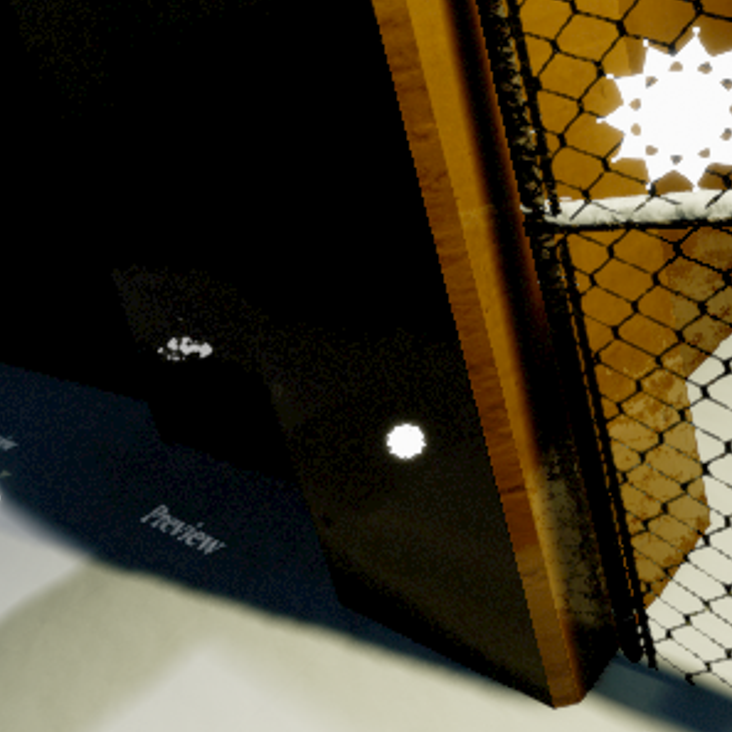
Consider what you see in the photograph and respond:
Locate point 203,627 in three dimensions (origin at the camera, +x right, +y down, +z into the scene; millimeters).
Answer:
(-633, 975, 3104)

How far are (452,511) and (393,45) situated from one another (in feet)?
4.18

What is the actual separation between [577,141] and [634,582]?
123 centimetres

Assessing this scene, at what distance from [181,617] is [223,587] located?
0.66ft

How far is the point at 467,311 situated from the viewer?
193 centimetres

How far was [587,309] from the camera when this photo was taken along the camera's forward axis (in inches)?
88.7

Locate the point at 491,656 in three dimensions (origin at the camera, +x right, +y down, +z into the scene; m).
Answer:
(0.36, 0.84, 2.49)

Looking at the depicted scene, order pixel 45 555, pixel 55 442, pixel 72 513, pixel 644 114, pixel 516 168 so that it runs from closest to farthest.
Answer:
pixel 644 114 → pixel 516 168 → pixel 45 555 → pixel 72 513 → pixel 55 442

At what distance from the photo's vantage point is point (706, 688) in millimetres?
2319

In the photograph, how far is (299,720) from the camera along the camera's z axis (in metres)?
2.57

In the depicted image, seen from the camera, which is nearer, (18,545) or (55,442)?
(18,545)

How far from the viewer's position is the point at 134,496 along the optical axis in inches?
167

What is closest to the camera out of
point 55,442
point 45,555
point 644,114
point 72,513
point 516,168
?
point 644,114

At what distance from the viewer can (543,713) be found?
2385 mm

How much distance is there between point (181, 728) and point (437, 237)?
1.86 metres

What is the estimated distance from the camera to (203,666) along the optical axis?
291 centimetres

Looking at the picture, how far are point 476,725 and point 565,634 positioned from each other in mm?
377

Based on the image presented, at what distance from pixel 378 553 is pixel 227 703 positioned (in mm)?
704

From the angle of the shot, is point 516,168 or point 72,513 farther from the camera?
point 72,513

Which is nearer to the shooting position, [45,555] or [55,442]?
[45,555]

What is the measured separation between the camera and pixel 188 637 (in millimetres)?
3074

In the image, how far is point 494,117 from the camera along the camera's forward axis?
1892 millimetres

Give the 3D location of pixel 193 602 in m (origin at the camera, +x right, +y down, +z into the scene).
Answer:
(-0.71, 0.93, 3.26)
